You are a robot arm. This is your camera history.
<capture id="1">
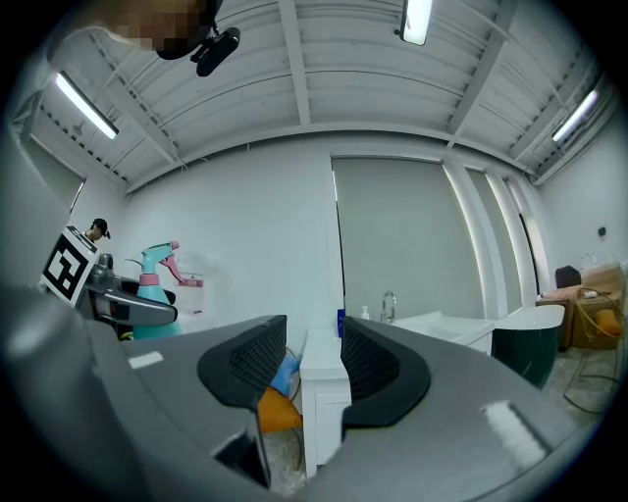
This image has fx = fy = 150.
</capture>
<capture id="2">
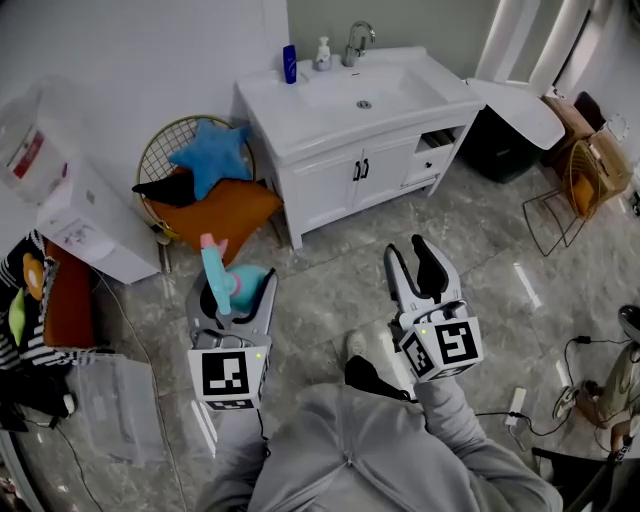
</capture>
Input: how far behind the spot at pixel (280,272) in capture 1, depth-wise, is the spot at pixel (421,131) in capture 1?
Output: 18 cm
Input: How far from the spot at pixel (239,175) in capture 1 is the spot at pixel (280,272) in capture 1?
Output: 113 cm
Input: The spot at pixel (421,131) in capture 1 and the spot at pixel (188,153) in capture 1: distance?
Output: 285 cm
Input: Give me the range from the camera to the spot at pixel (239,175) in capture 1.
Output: 136 cm
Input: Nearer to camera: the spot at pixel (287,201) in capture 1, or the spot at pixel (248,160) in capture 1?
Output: the spot at pixel (287,201) in capture 1
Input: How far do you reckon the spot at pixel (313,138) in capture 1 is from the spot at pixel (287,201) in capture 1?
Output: 90 cm
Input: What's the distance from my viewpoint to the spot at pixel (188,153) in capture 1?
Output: 137 cm
